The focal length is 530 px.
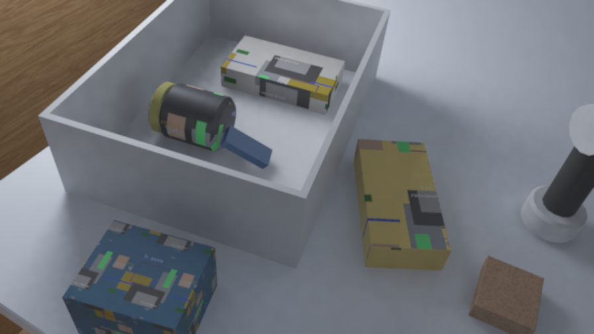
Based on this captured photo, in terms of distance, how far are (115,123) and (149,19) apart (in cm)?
14.8

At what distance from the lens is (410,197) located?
62.7 cm

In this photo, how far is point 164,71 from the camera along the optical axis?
30.91 inches

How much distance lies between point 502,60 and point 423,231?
47.7 centimetres

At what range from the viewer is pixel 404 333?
21.46 inches

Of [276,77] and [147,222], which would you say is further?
[276,77]

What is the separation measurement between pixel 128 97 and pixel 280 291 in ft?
1.115

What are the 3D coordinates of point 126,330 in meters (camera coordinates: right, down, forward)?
(-0.156, 0.149, 0.482)

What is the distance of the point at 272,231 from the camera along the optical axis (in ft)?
1.832

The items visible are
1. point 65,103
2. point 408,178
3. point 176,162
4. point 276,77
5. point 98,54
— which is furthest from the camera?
point 98,54

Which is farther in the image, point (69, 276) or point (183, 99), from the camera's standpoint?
point (183, 99)

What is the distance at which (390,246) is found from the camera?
0.573 metres

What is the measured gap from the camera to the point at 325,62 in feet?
2.650

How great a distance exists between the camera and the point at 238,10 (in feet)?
2.808

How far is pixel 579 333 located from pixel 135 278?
46.1 centimetres

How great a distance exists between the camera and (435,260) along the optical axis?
58.9 cm

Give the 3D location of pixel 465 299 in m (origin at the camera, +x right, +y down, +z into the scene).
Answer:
(0.185, 0.146, 0.579)
